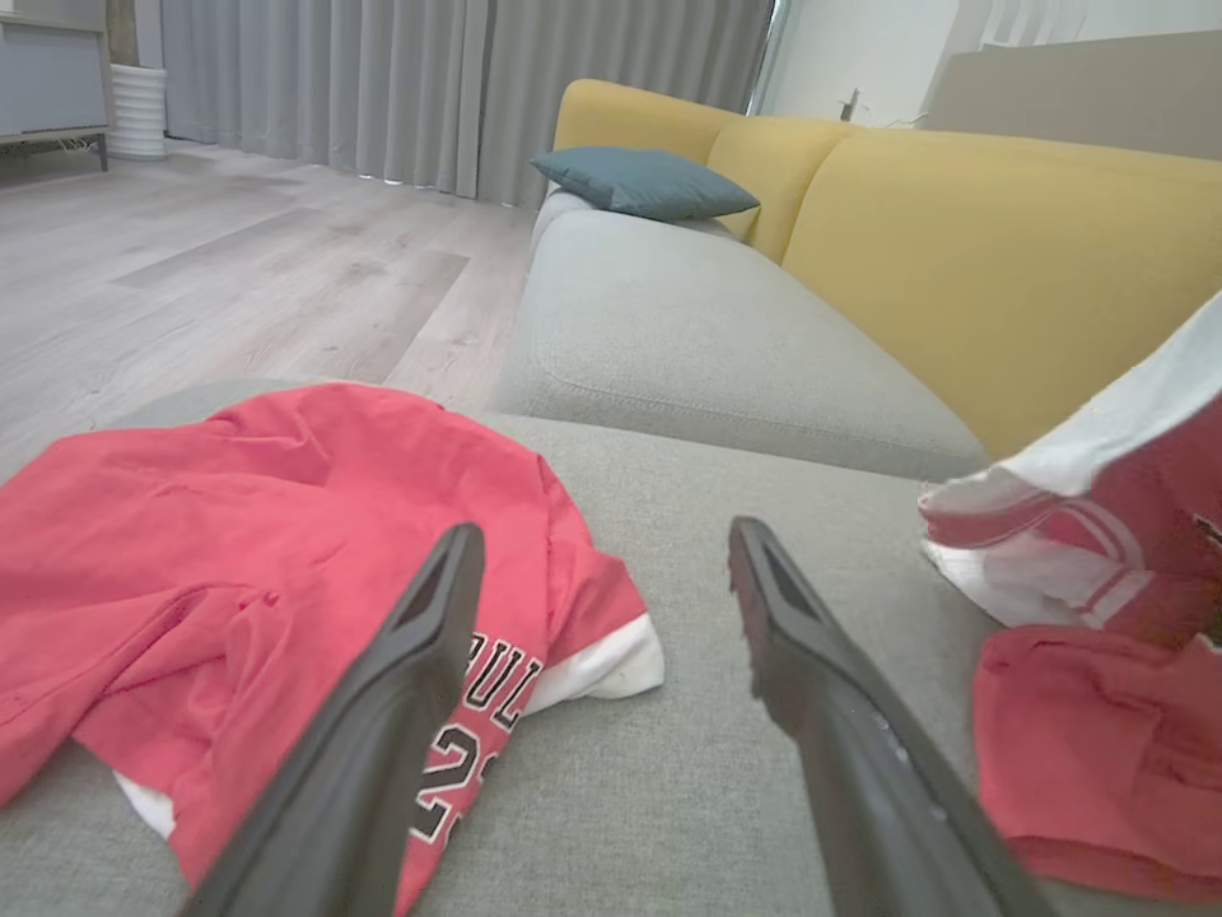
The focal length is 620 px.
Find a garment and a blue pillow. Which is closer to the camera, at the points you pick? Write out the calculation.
Garment: pixel (140, 609), depth: about 20.3 cm
Blue pillow: pixel (644, 182), depth: about 157.9 cm
Depths: 20.3 < 157.9
Closer to the camera: garment
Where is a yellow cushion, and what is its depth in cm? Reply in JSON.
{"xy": [1017, 256], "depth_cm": 77.3}
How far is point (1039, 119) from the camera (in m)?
1.211
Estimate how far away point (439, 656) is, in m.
0.080
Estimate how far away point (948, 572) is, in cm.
34.4
